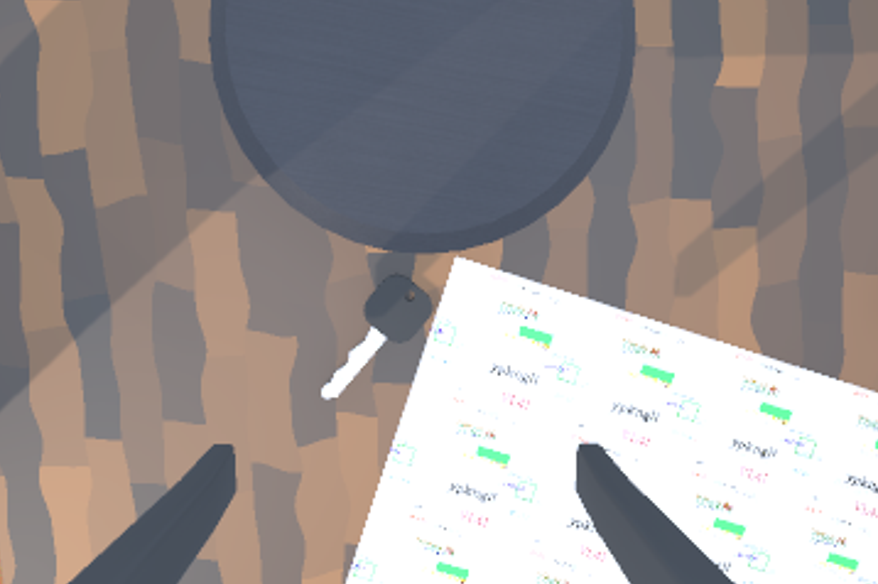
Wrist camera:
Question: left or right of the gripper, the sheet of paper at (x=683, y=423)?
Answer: right

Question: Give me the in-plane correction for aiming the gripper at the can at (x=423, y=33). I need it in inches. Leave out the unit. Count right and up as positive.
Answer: (+0.2, +4.4)

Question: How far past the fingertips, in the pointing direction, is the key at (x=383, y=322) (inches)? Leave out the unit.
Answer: 1.8

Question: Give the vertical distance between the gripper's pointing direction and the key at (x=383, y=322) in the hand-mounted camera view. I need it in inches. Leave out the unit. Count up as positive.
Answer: +1.2

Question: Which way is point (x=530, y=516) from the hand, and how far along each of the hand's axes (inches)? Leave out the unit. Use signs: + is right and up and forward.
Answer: (+1.9, -1.9, +1.9)

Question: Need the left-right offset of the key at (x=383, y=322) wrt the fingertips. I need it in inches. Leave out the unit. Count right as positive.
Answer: -0.4

